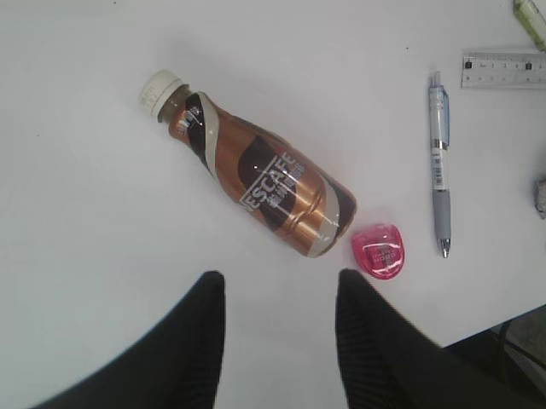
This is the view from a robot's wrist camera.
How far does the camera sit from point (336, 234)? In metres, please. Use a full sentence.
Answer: Relative to the camera, point (336, 234) sits at a depth of 0.280 metres.
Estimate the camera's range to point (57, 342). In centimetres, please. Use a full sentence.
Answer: Relative to the camera, point (57, 342) sits at a depth of 31.7 centimetres.
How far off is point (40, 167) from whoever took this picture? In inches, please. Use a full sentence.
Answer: Measured from the camera, point (40, 167) is 12.3 inches away.
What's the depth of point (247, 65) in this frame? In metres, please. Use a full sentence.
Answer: From the viewpoint of this photo, point (247, 65) is 0.326 metres away.
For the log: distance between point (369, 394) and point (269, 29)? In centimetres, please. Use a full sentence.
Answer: The estimated distance from point (269, 29) to point (369, 394) is 29.4 centimetres.
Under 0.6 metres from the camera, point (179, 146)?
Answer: Yes.
